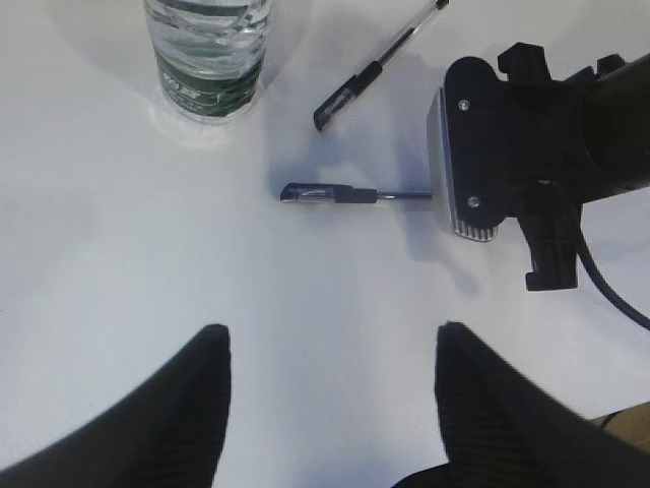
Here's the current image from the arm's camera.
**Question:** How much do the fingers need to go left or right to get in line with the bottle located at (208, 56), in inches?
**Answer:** 2.4 to the left

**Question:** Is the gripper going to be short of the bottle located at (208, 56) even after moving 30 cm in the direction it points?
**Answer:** no

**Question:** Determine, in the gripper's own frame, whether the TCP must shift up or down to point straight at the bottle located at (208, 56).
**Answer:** up

